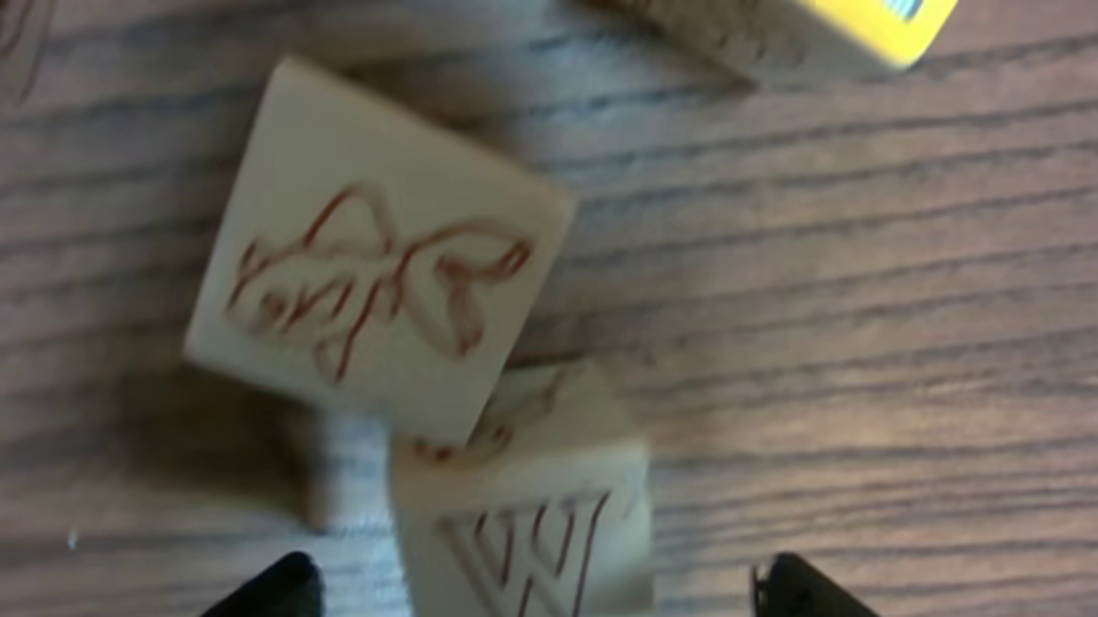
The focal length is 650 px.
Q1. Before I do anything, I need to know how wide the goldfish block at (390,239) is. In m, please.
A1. Roughly 0.030 m.

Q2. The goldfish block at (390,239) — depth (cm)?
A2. Roughly 6.3 cm.

